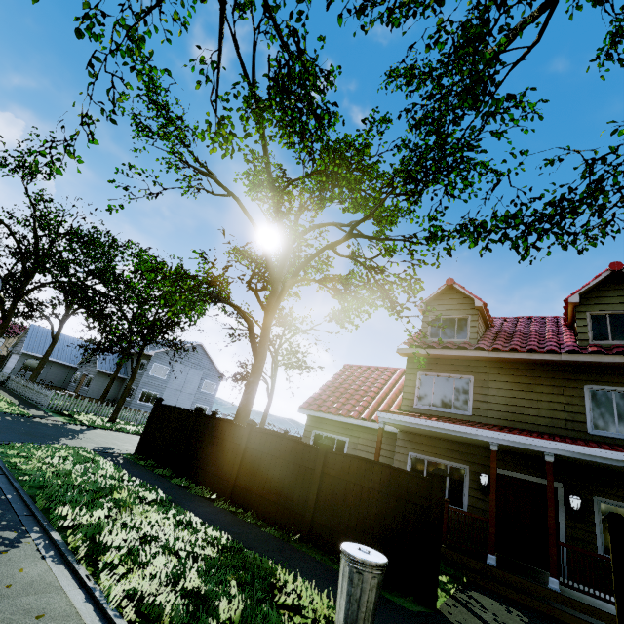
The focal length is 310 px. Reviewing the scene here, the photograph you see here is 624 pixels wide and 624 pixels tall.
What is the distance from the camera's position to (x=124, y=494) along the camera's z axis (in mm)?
7035

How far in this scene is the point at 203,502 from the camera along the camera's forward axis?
8.42 metres

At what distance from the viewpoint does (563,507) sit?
336 inches

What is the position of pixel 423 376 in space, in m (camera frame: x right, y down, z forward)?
(4.39, 2.55, 12.27)

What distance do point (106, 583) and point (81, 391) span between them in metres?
37.7

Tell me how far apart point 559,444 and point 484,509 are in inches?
134

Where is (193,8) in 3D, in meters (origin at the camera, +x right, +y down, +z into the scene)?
(-2.79, -7.16, 7.36)

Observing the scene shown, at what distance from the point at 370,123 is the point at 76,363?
1703 inches

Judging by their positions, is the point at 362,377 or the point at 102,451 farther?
the point at 362,377

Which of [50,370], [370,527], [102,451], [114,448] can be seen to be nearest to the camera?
[370,527]

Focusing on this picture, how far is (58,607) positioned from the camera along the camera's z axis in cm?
349

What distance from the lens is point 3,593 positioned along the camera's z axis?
347 cm

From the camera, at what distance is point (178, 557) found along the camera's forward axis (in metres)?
5.15

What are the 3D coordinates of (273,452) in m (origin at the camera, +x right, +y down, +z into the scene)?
(-1.08, 3.94, 8.72)

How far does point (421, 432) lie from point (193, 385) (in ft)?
110

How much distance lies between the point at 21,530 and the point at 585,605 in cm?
1056

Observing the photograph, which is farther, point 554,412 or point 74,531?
point 554,412

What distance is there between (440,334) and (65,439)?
15536 millimetres

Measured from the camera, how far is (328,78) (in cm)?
1037

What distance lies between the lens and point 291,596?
4559 mm

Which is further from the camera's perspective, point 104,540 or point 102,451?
point 102,451

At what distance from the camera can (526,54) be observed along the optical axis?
838 cm

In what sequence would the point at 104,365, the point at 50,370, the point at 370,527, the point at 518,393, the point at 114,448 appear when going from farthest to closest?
the point at 50,370 → the point at 104,365 → the point at 114,448 → the point at 518,393 → the point at 370,527
